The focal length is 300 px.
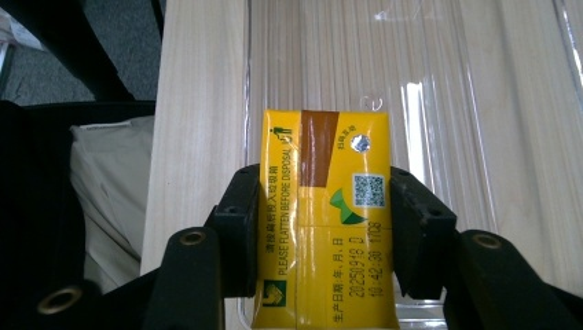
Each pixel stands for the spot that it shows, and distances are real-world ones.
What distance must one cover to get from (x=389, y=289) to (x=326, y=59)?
191 mm

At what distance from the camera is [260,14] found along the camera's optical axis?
0.24 m

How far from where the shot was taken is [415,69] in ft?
0.74

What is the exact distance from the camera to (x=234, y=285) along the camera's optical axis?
72mm

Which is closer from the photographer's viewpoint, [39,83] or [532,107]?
[532,107]

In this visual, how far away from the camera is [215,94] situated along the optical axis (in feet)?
0.72

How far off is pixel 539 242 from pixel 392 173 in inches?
7.05

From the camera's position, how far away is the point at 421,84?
0.22 m

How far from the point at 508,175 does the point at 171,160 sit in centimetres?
23.3

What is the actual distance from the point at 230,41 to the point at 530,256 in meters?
0.26

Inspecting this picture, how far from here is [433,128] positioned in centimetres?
21.3

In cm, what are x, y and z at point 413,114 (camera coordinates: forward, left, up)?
(21.6, -8.9, 3.7)

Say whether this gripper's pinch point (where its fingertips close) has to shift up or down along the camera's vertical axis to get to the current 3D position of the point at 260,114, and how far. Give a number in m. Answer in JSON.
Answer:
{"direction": "up", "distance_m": 0.045}

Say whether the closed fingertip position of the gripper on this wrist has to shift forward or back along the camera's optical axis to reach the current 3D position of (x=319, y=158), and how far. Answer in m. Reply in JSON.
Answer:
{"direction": "back", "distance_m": 0.035}

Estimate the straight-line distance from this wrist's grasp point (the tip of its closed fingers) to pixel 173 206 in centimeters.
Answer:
12.5

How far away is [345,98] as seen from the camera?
220mm

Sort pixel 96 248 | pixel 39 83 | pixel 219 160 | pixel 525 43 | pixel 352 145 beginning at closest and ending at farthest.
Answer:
1. pixel 352 145
2. pixel 219 160
3. pixel 525 43
4. pixel 96 248
5. pixel 39 83

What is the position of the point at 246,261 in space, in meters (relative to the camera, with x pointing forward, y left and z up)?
(0.069, 0.010, -0.022)

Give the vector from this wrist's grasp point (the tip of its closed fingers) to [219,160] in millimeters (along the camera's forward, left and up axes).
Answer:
(95, 58, 12)

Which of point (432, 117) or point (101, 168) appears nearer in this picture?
point (432, 117)

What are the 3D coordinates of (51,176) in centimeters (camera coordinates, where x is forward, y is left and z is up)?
(27.8, 22.5, -1.0)

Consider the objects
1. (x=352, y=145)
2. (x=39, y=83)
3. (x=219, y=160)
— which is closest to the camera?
(x=352, y=145)

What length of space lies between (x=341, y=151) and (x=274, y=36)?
0.605 feet

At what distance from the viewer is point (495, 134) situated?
21.0cm

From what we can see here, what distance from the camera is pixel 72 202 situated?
0.28 m

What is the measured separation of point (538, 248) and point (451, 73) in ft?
0.43

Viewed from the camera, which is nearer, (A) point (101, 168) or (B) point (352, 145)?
(B) point (352, 145)
